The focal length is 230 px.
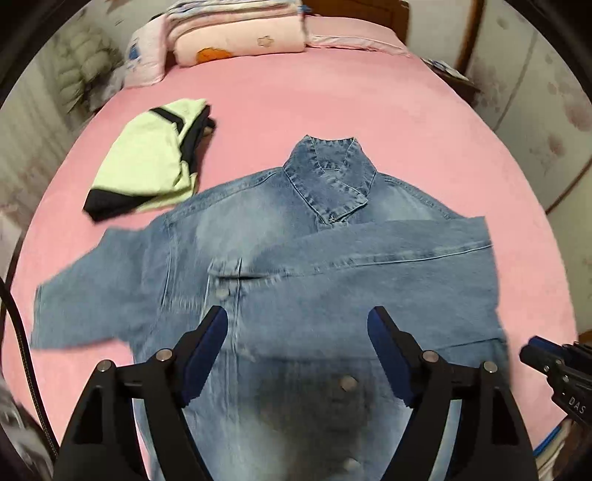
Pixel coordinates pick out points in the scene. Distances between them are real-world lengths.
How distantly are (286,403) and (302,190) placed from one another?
29.6 cm

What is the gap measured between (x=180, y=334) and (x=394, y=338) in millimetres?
253

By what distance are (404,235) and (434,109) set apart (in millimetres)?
569

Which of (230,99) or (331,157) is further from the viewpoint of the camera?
(230,99)

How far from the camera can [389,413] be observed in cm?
19.9

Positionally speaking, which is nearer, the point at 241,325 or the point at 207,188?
the point at 241,325

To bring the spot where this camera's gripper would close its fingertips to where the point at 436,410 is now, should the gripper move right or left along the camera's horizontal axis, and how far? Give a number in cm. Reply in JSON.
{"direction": "right", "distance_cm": 4.2}

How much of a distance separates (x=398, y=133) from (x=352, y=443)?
58.9cm

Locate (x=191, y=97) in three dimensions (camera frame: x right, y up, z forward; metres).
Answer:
(-0.331, 0.499, 0.561)

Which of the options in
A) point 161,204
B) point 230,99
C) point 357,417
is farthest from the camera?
point 230,99

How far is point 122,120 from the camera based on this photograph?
552mm

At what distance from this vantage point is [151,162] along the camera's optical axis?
343 millimetres

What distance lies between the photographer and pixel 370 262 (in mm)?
286

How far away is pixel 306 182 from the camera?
35.3cm

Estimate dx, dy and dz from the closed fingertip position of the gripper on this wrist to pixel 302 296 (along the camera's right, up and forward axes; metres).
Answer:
(0.010, -0.020, 0.141)

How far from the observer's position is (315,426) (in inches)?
7.69

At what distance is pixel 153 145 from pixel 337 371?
1.647ft

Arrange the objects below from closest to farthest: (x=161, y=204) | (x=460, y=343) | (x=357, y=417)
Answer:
1. (x=357, y=417)
2. (x=460, y=343)
3. (x=161, y=204)

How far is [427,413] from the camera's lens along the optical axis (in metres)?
0.044

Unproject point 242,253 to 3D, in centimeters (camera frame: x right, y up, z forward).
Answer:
(-6.9, -0.3, 30.3)

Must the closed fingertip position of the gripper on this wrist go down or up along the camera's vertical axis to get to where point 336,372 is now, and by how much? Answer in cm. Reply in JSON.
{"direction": "down", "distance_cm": 10.2}

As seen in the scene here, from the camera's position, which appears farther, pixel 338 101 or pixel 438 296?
pixel 338 101

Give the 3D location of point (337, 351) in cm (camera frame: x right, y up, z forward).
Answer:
(5.1, -11.5, 24.1)

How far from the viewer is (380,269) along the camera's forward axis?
28.3 cm

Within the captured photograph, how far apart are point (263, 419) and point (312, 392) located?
0.209 ft

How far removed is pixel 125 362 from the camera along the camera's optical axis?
0.229 meters

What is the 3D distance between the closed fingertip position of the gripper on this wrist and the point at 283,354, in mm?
138
